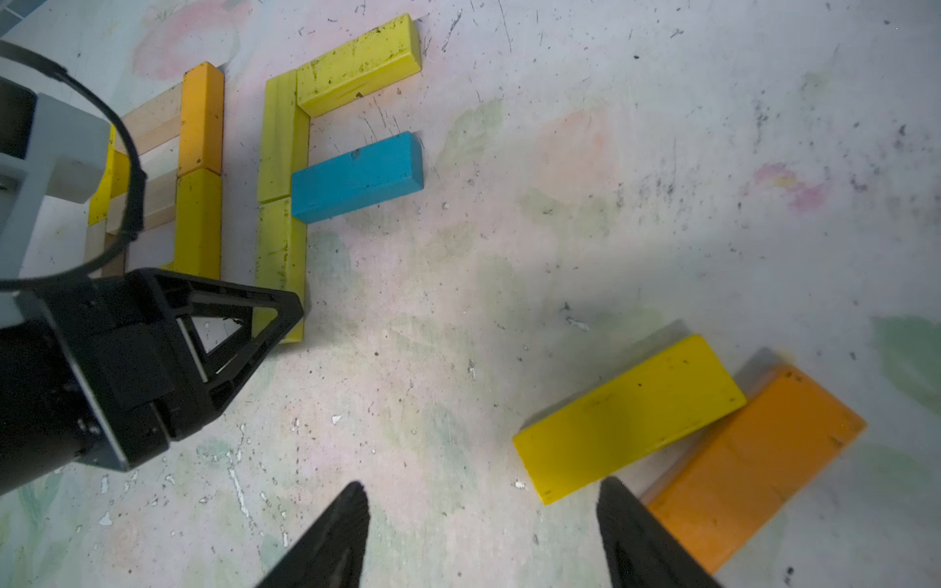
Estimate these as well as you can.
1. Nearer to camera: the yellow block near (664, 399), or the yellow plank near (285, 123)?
yellow block
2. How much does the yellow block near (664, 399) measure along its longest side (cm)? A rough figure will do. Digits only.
9
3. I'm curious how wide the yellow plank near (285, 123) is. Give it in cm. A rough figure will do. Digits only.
3
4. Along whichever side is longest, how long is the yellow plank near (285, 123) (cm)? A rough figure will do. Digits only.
9
